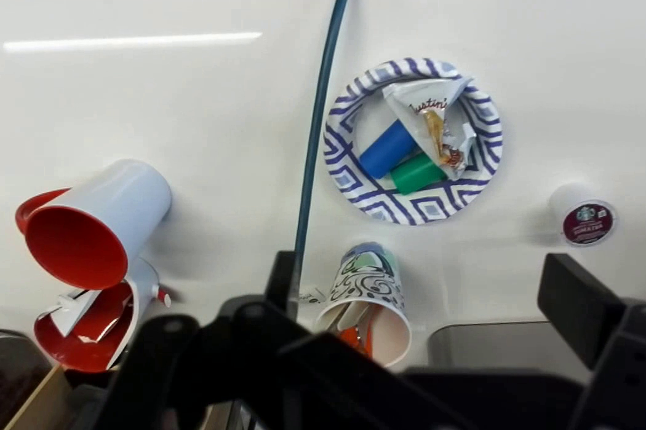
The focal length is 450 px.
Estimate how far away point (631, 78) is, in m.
0.364
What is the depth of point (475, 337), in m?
0.506
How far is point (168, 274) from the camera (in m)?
0.540
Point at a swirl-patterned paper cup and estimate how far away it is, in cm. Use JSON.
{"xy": [366, 282], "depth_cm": 40.2}
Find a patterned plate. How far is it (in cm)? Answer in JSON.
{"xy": [432, 204], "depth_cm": 41.8}
